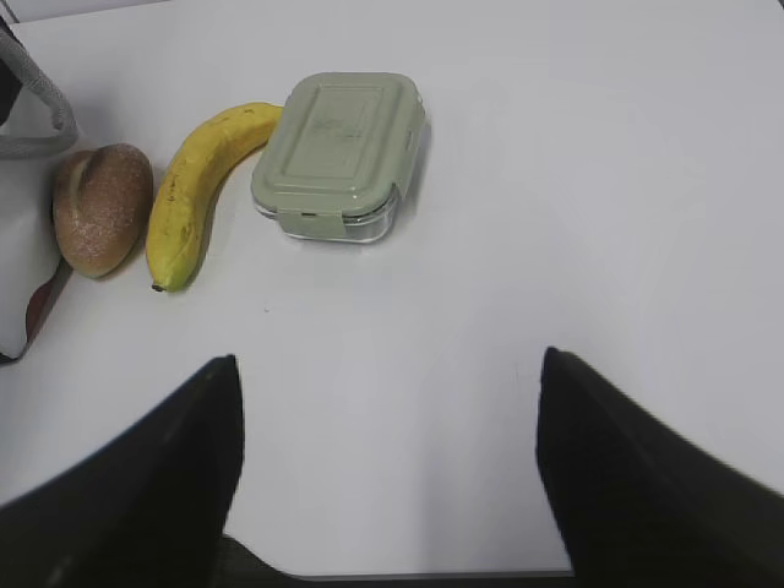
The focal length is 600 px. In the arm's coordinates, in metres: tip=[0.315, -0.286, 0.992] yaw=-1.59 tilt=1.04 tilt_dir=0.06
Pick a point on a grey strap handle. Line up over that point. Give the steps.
Grey strap handle: at (15, 147)
Where the gripper would land: (439, 574)
Gap right in the picture ≈ -0.260 m
Gap up in the picture ≈ 0.249 m
Picture right, in the arm's axes = (cos(yaw), sin(yaw)) = (cos(-1.59), sin(-1.59)) = (-0.019, -1.000)
Picture up, in the arm's axes = (-sin(yaw), cos(yaw)) = (1.000, -0.019)
Move = gap right · picture right + gap up · picture up = -0.260 · (-0.019, -1.000) + 0.249 · (1.000, -0.019) = (0.254, 0.255) m
Goal = tip + move = (0.315, -0.286) + (0.254, 0.255) = (0.569, -0.031) m
Distance to move = √(0.254² + 0.255²) = 0.360 m
Lined up before the move (within 0.02 m)? 0.360 ≥ 0.02, so no
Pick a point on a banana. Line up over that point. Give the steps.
Banana: at (224, 140)
Where the gripper would land: (439, 574)
Gap right in the picture ≈ -0.154 m
Gap up in the picture ≈ 0.318 m
Picture right, in the arm's axes = (cos(yaw), sin(yaw)) = (cos(-1.59), sin(-1.59)) = (-0.019, -1.000)
Picture up, in the arm's axes = (-sin(yaw), cos(yaw)) = (1.000, -0.019)
Move = gap right · picture right + gap up · picture up = -0.154 · (-0.019, -1.000) + 0.318 · (1.000, -0.019) = (0.321, 0.148) m
Goal = tip + move = (0.315, -0.286) + (0.321, 0.148) = (0.636, -0.138) m
Distance to move = √(0.321² + 0.148²) = 0.353 m
Lined up before the move (within 0.02 m)? 0.353 ≥ 0.02, so no
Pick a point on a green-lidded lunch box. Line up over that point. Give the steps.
Green-lidded lunch box: at (336, 164)
Where the gripper would land: (439, 574)
Gap right in the picture ≈ -0.054 m
Gap up in the picture ≈ 0.245 m
Picture right, in the arm's axes = (cos(yaw), sin(yaw)) = (cos(-1.59), sin(-1.59)) = (-0.019, -1.000)
Picture up, in the arm's axes = (-sin(yaw), cos(yaw)) = (1.000, -0.019)
Move = gap right · picture right + gap up · picture up = -0.054 · (-0.019, -1.000) + 0.245 · (1.000, -0.019) = (0.246, 0.049) m
Goal = tip + move = (0.315, -0.286) + (0.246, 0.049) = (0.561, -0.237) m
Distance to move = √(0.246² + 0.049²) = 0.251 m
Lined up before the move (within 0.02 m)? 0.251 ≥ 0.02, so no
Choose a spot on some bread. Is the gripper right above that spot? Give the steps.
Bread: at (102, 202)
Where the gripper would land: (439, 574)
Gap right in the picture ≈ -0.225 m
Gap up in the picture ≈ 0.242 m
Picture right, in the arm's axes = (cos(yaw), sin(yaw)) = (cos(-1.59), sin(-1.59)) = (-0.019, -1.000)
Picture up, in the arm's axes = (-sin(yaw), cos(yaw)) = (1.000, -0.019)
Move = gap right · picture right + gap up · picture up = -0.225 · (-0.019, -1.000) + 0.242 · (1.000, -0.019) = (0.246, 0.220) m
Goal = tip + move = (0.315, -0.286) + (0.246, 0.220) = (0.561, -0.066) m
Distance to move = √(0.246² + 0.220²) = 0.330 m
Lined up (within 0.02 m)? 0.330 ≥ 0.02, so no
